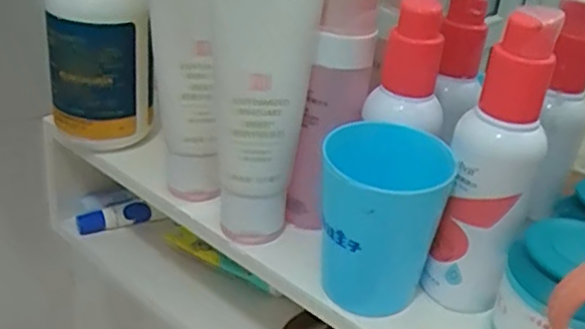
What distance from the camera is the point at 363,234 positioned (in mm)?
292

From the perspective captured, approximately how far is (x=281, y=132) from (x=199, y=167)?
0.081m

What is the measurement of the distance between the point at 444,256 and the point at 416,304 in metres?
0.030

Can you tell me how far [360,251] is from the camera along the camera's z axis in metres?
0.300

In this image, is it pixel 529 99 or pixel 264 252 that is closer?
pixel 529 99

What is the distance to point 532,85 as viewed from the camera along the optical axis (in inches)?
10.91

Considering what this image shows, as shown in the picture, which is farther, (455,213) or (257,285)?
(257,285)

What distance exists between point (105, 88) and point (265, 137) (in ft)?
0.450

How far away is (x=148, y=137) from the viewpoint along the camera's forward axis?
463 mm

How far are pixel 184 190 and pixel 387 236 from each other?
15.6 cm

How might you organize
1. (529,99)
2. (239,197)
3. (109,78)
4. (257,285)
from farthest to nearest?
1. (257,285)
2. (109,78)
3. (239,197)
4. (529,99)

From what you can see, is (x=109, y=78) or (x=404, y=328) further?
(x=109, y=78)

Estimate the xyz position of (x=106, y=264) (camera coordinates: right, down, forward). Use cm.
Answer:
(-14.3, 7.7, 50.6)

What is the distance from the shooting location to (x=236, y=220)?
1.189 feet

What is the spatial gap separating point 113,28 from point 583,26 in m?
0.279

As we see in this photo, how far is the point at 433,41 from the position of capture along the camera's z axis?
0.323 metres

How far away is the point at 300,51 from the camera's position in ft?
1.068

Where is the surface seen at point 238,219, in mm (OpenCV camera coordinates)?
(-30, 31, 361)

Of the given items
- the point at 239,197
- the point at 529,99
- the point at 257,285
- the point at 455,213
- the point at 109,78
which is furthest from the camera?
the point at 257,285

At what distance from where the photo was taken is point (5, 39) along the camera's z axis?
536 mm

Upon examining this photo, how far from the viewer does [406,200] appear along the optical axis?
280mm

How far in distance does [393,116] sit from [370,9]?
58 millimetres

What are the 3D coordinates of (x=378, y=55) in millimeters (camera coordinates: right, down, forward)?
(46, -58, 338)
